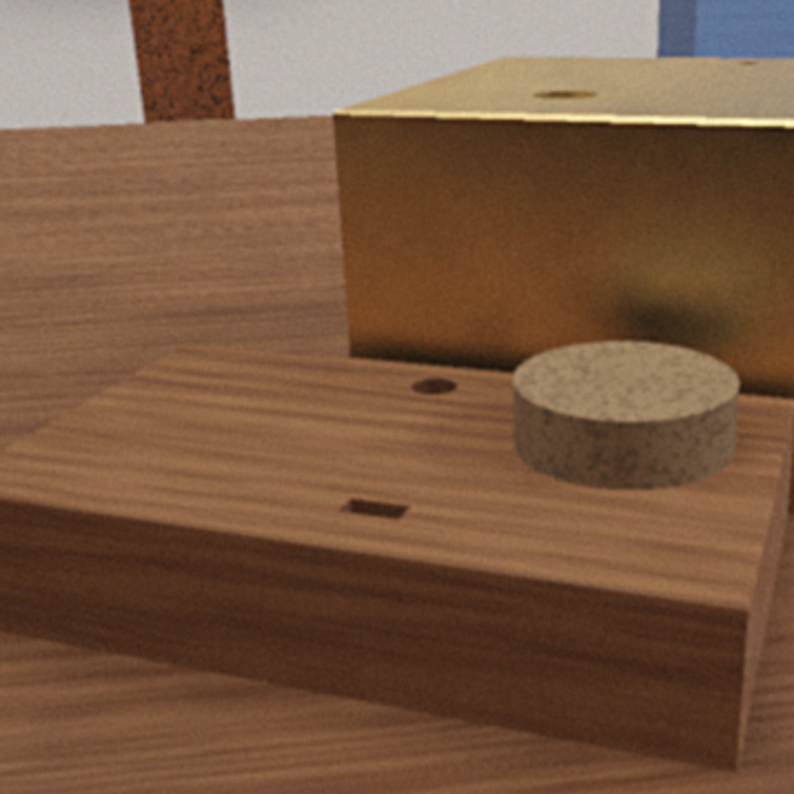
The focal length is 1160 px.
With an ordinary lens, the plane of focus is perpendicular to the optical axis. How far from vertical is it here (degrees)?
roughly 21 degrees
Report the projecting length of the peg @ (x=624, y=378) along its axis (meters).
roughly 0.01 meters
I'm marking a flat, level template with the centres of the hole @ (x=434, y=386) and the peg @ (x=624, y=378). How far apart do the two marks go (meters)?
roughly 0.04 meters
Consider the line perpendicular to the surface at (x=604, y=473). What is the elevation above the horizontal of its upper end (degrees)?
roughly 0 degrees
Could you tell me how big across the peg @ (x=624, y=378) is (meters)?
roughly 0.03 meters
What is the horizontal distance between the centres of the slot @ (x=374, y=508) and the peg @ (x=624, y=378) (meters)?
roughly 0.04 meters
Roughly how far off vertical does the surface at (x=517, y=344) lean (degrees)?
roughly 0 degrees
